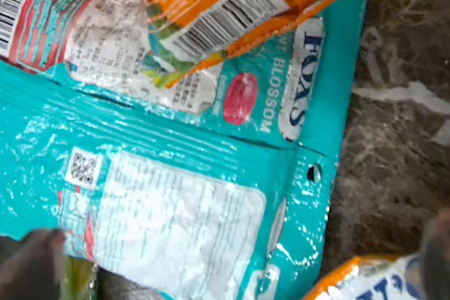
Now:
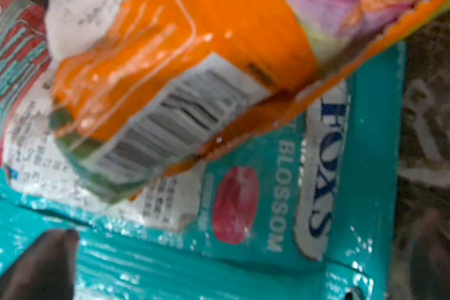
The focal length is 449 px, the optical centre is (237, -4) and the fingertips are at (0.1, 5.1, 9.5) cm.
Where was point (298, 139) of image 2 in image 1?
[287, 58]
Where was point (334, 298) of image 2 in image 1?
[301, 170]
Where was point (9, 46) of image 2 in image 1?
out of view
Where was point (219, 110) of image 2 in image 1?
[254, 15]
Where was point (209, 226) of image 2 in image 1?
[220, 111]
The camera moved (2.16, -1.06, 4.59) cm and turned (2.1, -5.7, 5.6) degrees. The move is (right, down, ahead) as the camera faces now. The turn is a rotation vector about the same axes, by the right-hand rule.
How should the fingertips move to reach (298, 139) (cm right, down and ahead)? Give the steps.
Match in image 1: (287, 58)
Lens distortion: small
Corrected for the turn = (287, 58) rotated by (-2.1, 5.7, -5.6) degrees = (340, 69)
Parallax in y = 69 − 139 = -70 px
Pixels from centre = 69 − (-4) = 73 px
Depth = (focal length × move down − pixels from centre × move ahead) / parallax = (449 × (-1.06) − 73 × 4.59) / (-70) = (-475.94 − 335.07) / (-70) = -811.01 / (-70) = 11.6 cm
Right of the camera ≈ 1.6 cm
Down from the camera ≈ 3.5 cm
Offset = (right, down, depth) − fingertips = (1.6, 3.5, 11.6) − (0.1, 5.1, 9.5) = (1.5, -1.6, 2.1) cm
Would the fingertips close on that exact spot? no
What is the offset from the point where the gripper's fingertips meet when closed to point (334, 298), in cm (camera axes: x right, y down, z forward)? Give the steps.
Match in image 1: (301, 170)
Lens distortion: small
Corrected for the turn = (301, 170) rotated by (-2.1, 5.7, -5.6) degrees = (367, 184)
Parallax in y = 184 − 298 = -114 px
Pixels from centre = 184 − (-4) = 188 px
Depth = (focal length × move down − pixels from centre × move ahead) / parallax = (449 × (-1.06) − 188 × 4.59) / (-114) = (-475.94 − 862.92) / (-114) = -1338.86 / (-114) = 11.7 cm
Right of the camera ≈ 2.6 cm
Down from the camera ≈ 7.3 cm
Offset = (right, down, depth) − fingertips = (2.6, 7.3, 11.7) − (0.1, 5.1, 9.5) = (2.5, 2.2, 2.2) cm
Would the fingertips close on that exact spot? no
